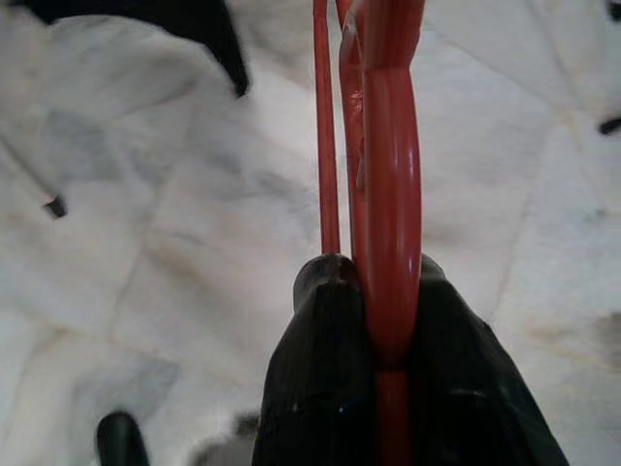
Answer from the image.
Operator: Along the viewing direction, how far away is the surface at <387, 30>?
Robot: Around 6.1 centimeters.
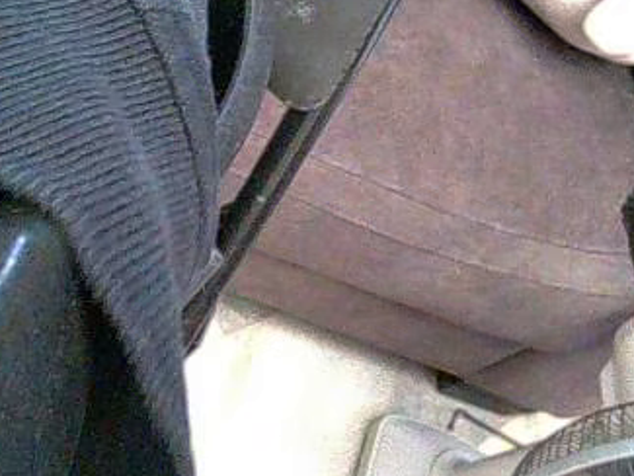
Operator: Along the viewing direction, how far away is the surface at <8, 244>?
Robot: Around 7.1 centimeters.
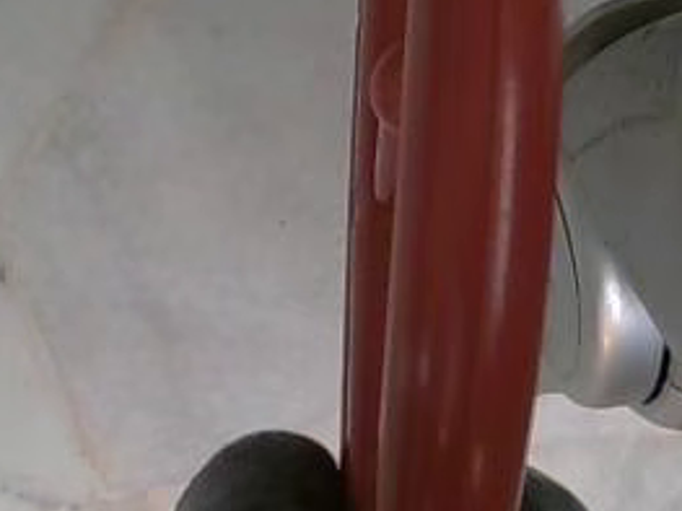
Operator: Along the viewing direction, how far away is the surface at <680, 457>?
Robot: Around 61.4 centimeters.
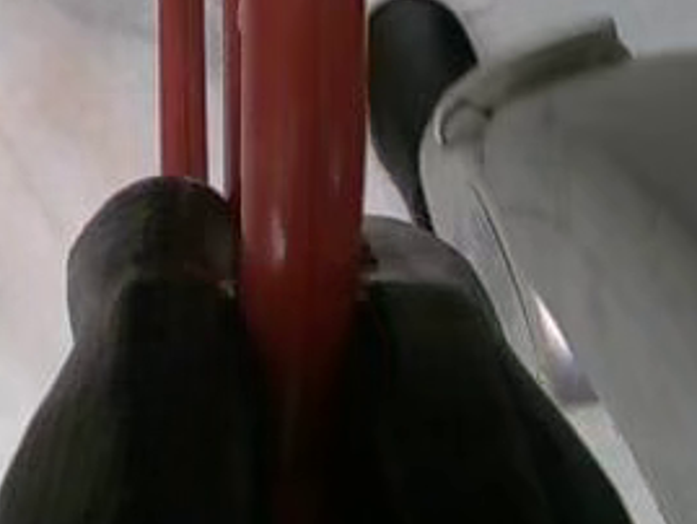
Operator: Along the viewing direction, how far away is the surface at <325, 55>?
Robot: Around 6.5 centimeters.
